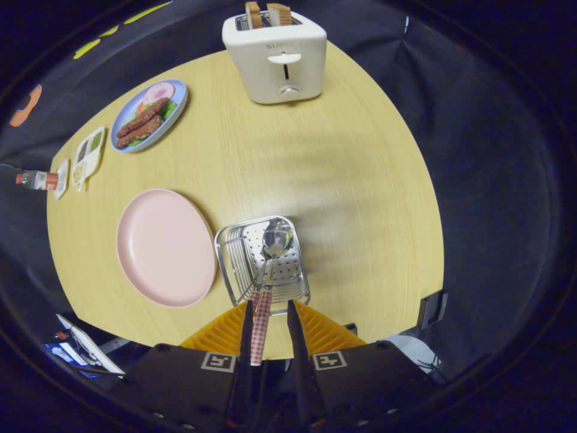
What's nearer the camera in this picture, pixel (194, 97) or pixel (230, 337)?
Pixel (230, 337)
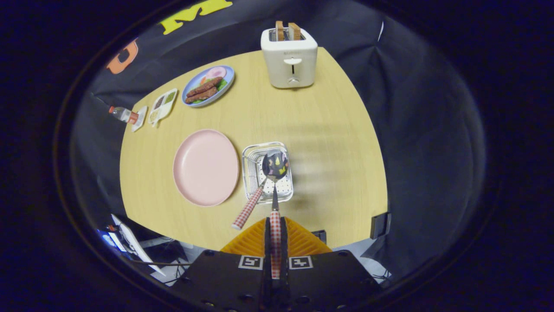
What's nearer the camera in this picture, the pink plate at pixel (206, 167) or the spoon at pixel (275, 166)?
The spoon
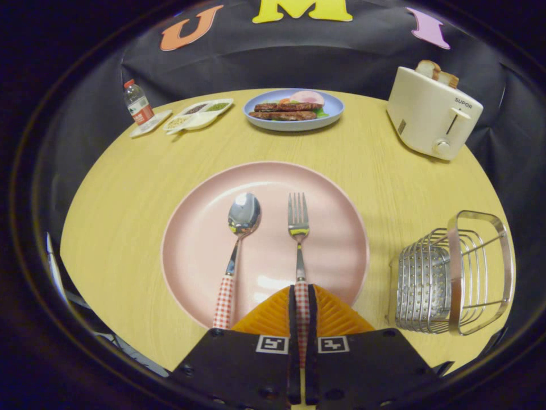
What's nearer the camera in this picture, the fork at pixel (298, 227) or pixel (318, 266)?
Pixel (318, 266)
